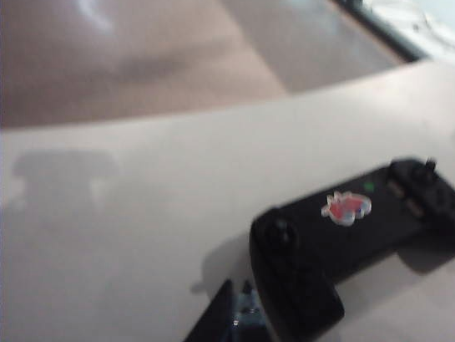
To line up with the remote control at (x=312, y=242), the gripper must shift right.
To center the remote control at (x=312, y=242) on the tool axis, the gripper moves 4.2 cm right and 15.1 cm down.
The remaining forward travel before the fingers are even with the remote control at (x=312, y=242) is 17.8 cm.
